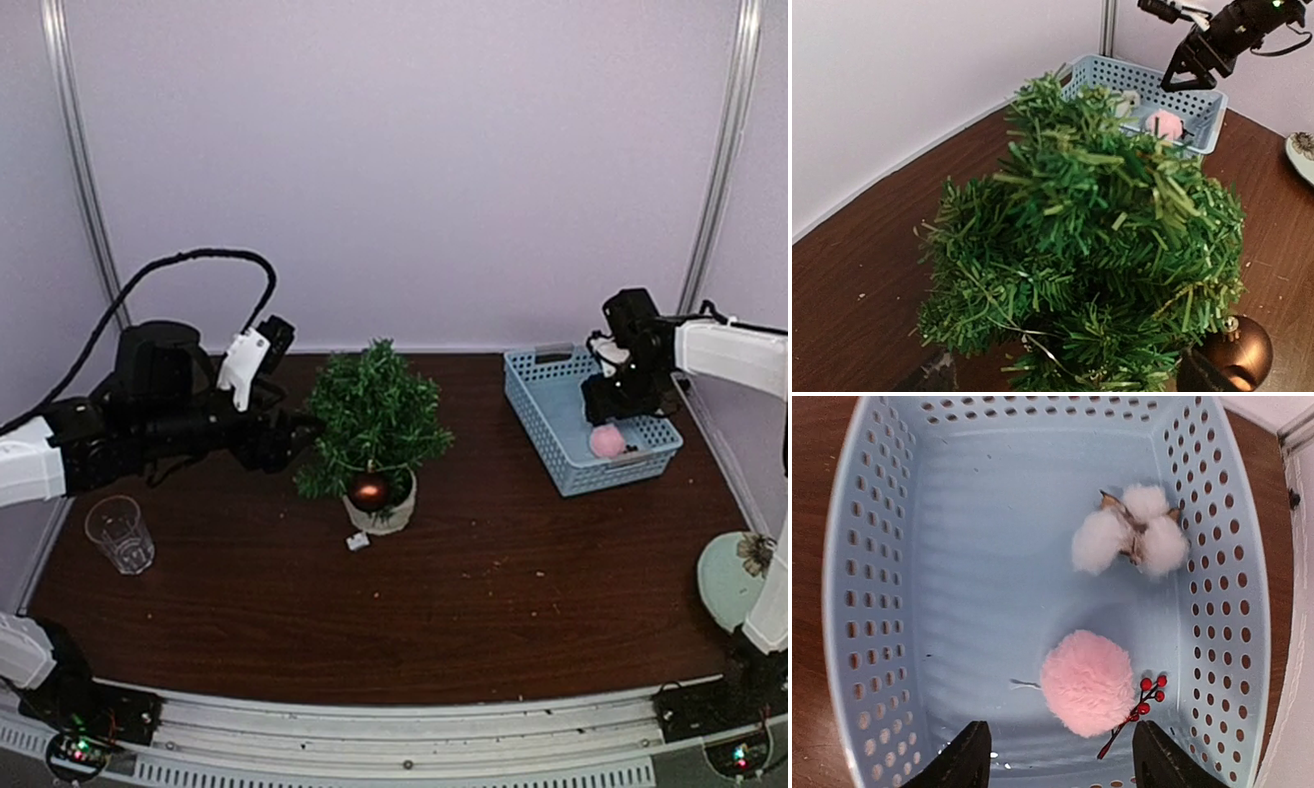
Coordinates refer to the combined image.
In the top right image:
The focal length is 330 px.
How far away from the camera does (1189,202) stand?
0.106m

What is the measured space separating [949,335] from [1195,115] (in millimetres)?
580

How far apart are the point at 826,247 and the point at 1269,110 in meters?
0.895

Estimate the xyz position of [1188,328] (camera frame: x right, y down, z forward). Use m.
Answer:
(0.060, 0.059, 0.130)

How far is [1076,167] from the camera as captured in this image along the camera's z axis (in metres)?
0.115

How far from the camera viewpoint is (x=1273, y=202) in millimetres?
454

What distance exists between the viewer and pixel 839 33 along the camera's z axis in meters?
0.367

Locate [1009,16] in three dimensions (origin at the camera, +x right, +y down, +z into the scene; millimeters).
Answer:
(-86, -348, 577)

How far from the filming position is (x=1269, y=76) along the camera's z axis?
22.95 inches

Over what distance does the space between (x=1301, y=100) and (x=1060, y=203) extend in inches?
28.20

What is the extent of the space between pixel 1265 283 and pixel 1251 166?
239mm

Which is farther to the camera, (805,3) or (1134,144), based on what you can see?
(805,3)

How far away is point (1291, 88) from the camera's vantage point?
55.7 centimetres

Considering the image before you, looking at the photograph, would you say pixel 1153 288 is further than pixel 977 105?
No

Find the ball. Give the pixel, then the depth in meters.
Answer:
(1237, 351), 0.139 meters

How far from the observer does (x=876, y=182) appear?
0.509 metres

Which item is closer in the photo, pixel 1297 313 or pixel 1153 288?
pixel 1153 288

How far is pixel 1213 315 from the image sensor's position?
5.07 inches
